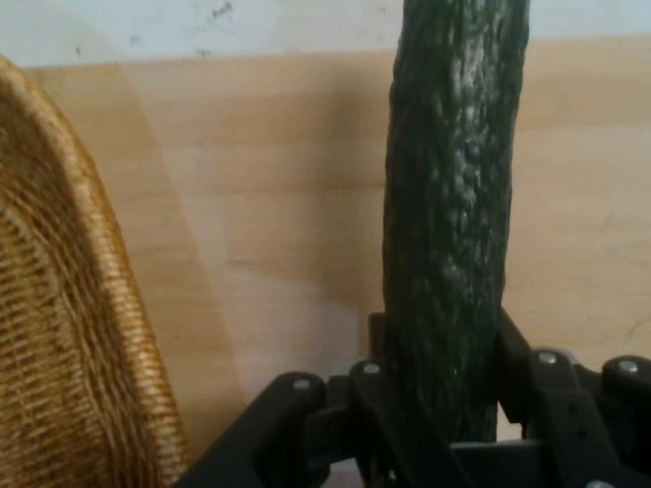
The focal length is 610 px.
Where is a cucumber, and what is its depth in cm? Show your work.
Position in the image: (460, 58)
Opposite edges: (384, 212), (508, 222)
Apparent size = √((508 - 384)² + (222 - 212)²) = 124 px
Actual size ≈ 3.1 cm
Depth = focal length · actual size / apparent size = 610 · 3.1 / 124 = 15.2 cm
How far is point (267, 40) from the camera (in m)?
0.304
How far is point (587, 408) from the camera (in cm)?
11.1
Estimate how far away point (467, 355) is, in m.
0.151
